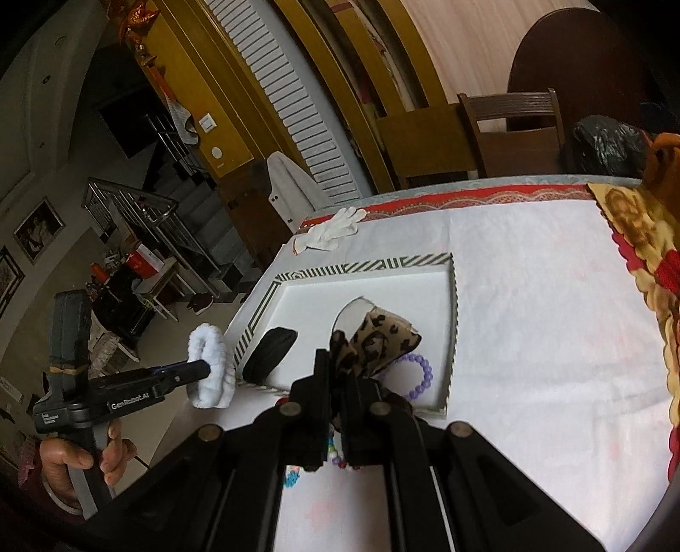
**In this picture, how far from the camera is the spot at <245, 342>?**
Around 0.423 m.

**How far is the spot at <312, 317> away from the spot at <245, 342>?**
Approximately 0.123 m.

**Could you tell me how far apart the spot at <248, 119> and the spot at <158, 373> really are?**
They're about 1.159 m apart.

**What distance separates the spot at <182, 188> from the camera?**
Looks like 2.970 m.

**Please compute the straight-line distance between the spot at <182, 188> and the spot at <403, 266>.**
The distance is about 3.615 m.

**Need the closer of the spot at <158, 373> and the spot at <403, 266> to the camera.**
It's the spot at <158, 373>.

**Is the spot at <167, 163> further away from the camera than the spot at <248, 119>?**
Yep.

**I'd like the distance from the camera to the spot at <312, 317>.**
Close to 0.430 m.

